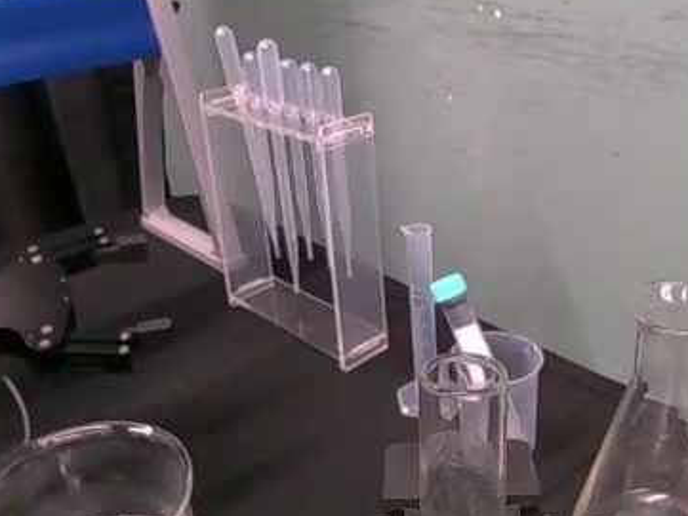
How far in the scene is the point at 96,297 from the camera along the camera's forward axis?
0.74 metres

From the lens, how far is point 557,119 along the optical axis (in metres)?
0.82

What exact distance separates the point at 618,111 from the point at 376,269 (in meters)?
0.34

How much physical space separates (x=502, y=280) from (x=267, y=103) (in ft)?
1.66

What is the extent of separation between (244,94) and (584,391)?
350 mm

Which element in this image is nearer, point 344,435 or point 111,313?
point 344,435

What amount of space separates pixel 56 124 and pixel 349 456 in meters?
0.73

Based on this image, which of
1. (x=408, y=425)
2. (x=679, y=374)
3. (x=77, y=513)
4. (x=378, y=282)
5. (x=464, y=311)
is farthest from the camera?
(x=378, y=282)

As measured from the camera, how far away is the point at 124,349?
0.46m

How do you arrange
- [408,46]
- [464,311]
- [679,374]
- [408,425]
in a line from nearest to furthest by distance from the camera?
[679,374], [464,311], [408,425], [408,46]

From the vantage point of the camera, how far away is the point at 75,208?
1.19 m

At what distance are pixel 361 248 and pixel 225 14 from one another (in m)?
0.94

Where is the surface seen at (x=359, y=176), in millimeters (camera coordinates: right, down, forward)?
(12, -60, 548)

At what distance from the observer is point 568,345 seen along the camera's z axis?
92.5cm

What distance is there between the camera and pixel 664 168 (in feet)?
2.39

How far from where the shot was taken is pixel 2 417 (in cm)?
58.7

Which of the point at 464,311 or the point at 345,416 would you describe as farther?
the point at 345,416

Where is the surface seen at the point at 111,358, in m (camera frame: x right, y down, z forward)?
(-0.136, 0.058, 0.459)

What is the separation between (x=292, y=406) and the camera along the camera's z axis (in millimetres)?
564

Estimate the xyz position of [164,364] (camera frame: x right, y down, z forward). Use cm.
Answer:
(-14.4, 8.5, 63.2)

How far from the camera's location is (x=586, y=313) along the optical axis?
2.897 feet

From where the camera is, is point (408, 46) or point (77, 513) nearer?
point (77, 513)

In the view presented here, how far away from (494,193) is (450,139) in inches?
3.83
